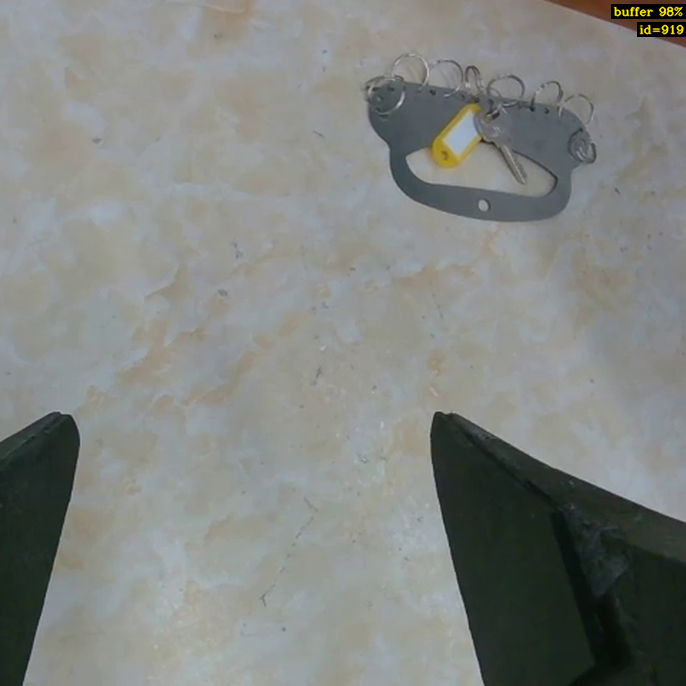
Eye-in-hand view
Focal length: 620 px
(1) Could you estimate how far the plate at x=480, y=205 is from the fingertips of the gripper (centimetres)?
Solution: 29 cm
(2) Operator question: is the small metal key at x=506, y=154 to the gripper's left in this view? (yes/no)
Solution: no
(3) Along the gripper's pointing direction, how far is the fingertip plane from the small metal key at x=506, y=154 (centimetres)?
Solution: 26 cm
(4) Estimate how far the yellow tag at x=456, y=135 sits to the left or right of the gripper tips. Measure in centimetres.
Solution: right by 13 cm
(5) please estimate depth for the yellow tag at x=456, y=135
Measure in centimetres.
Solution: 38 cm
